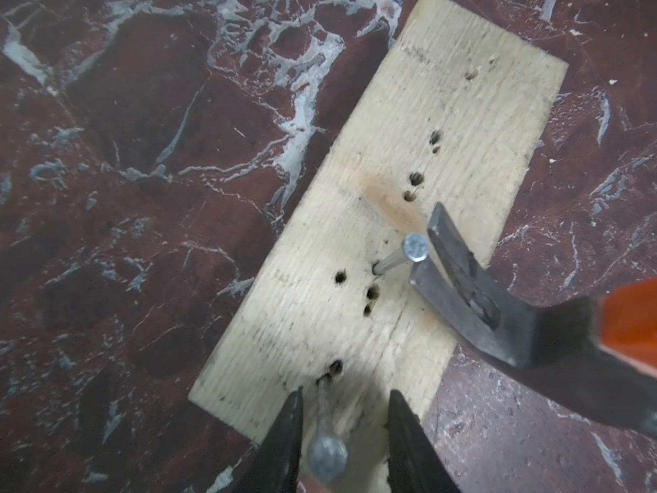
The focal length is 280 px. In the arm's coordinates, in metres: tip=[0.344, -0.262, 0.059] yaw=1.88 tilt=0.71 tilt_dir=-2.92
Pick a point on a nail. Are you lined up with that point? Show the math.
Nail: pixel (415, 249)
Going straight down, the gripper lands at: (344, 397)
Error right in the image: about 0.014 m
Error up in the image: about 0.042 m
Image right, in the arm's axes = (cos(yaw), sin(yaw)) = (cos(1.88), sin(1.88)) = (-0.304, 0.953)
Image up, in the arm's axes = (-sin(yaw), cos(yaw)) = (-0.953, -0.304)
Move = error right * image right + error up * image up = 0.014 * (-0.304, 0.953) + 0.042 * (-0.953, -0.304) = (-0.044, 0.001) m
Target = tip + move = (0.344, -0.262) + (-0.044, 0.001) = (0.300, -0.261) m
Distance to move = sqrt((-0.044)^2 + 0.001^2) = 0.044 m
Lined up (within 0.02 m)? 0.044 >= 0.02, so no
